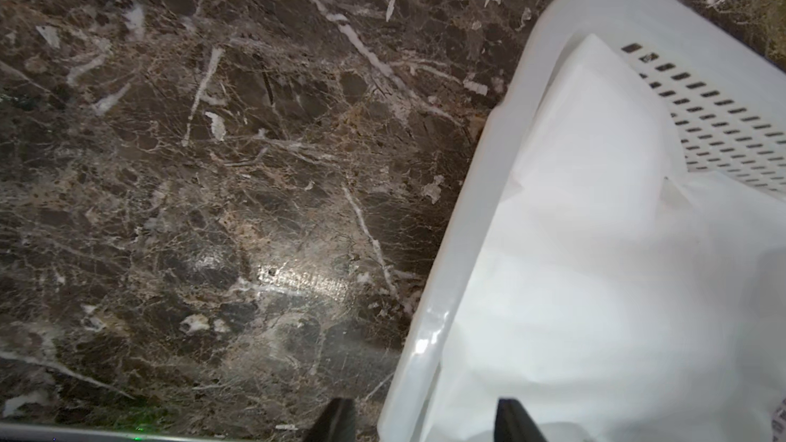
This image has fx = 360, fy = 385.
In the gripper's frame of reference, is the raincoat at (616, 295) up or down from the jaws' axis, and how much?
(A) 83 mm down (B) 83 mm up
A
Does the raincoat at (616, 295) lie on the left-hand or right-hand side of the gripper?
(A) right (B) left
A
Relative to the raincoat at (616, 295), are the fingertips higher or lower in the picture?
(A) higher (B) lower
B
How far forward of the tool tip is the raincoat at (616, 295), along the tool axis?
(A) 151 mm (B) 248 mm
A
